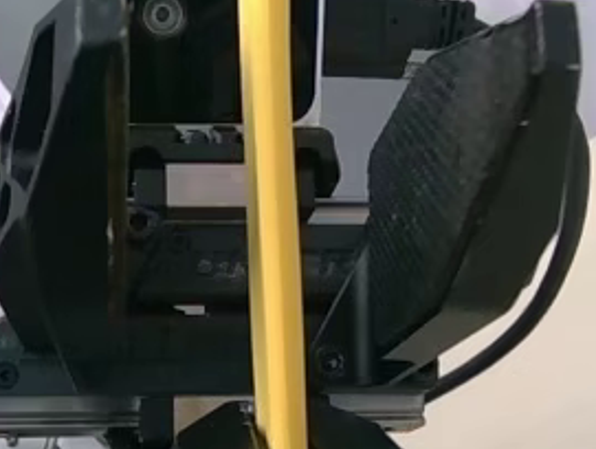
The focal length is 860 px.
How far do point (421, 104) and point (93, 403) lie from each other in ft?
0.235

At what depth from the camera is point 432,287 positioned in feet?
0.314

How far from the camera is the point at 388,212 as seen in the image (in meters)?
0.119

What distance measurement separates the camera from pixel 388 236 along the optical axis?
0.118m

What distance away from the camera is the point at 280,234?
0.082 metres

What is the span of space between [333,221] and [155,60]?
1.66 inches

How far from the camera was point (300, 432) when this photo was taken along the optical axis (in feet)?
0.248

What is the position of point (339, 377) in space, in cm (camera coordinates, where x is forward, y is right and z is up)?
(13.5, 0.6, -2.4)

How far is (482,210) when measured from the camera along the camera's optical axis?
3.35 inches

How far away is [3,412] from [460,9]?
0.370 ft

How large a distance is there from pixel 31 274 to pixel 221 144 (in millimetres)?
41

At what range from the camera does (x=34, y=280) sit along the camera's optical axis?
0.113 meters

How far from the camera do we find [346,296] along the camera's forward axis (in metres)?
0.134

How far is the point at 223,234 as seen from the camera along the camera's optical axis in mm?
136

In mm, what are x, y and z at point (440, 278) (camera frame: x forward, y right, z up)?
(94, 15, -6)

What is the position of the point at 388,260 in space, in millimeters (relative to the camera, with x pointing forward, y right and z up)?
(118, 12, -5)
